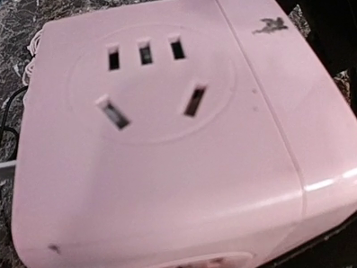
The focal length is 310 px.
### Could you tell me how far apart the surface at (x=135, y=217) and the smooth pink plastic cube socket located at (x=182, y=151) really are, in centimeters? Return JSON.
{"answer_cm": 1.2}

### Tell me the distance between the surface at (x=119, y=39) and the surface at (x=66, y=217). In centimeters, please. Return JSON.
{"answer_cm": 3.8}

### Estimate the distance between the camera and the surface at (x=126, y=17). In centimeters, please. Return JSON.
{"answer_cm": 6.6}

